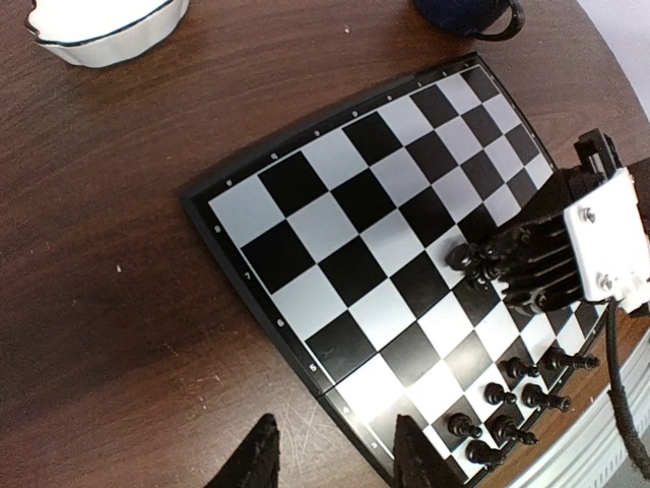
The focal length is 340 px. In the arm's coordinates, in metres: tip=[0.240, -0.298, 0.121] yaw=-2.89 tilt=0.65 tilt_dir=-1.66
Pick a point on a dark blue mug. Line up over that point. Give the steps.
Dark blue mug: at (461, 17)
Where the gripper would land: (296, 378)
Offset right in the picture ≈ 0.134 m
Offset up in the picture ≈ 0.291 m
Picture right, in the arm's axes = (cos(yaw), sin(yaw)) = (cos(-2.89), sin(-2.89)) = (-0.969, -0.249)
Picture up, in the arm's axes = (-sin(yaw), cos(yaw)) = (0.249, -0.969)
Move = offset right × picture right + offset up × picture up = 0.134 × (-0.969, -0.249) + 0.291 × (0.249, -0.969) = (-0.057, -0.315) m
Target = tip + move = (0.240, -0.298) + (-0.057, -0.315) = (0.183, -0.613) m
Distance to move = √((-0.057)² + (-0.315)²) = 0.320 m
Already lined up (within 0.02 m)? 0.320 ≥ 0.02, so no
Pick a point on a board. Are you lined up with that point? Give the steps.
Board: at (332, 221)
Where the gripper would land: (296, 378)
Offset right in the picture ≈ 0.020 m
Offset up in the picture ≈ 0.092 m
Picture right, in the arm's axes = (cos(yaw), sin(yaw)) = (cos(-2.89), sin(-2.89)) = (-0.969, -0.249)
Picture up, in the arm's axes = (-sin(yaw), cos(yaw)) = (0.249, -0.969)
Move = offset right × picture right + offset up × picture up = 0.020 × (-0.969, -0.249) + 0.092 × (0.249, -0.969) = (0.004, -0.094) m
Target = tip + move = (0.240, -0.298) + (0.004, -0.094) = (0.244, -0.392) m
Distance to move = √(0.004² + (-0.094)²) = 0.094 m
Lined up (within 0.02 m)? 0.094 ≥ 0.02, so no
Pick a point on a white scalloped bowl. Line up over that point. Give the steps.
White scalloped bowl: at (98, 38)
Where the gripper would land: (296, 378)
Offset right in the picture ≈ -0.144 m
Offset up in the picture ≈ 0.200 m
Picture right, in the arm's axes = (cos(yaw), sin(yaw)) = (cos(-2.89), sin(-2.89)) = (-0.969, -0.249)
Picture up, in the arm's axes = (-sin(yaw), cos(yaw)) = (0.249, -0.969)
Move = offset right × picture right + offset up × picture up = -0.144 × (-0.969, -0.249) + 0.200 × (0.249, -0.969) = (0.189, -0.158) m
Target = tip + move = (0.240, -0.298) + (0.189, -0.158) = (0.429, -0.456) m
Distance to move = √(0.189² + (-0.158)²) = 0.246 m
Already lined up (within 0.02 m)? 0.246 ≥ 0.02, so no
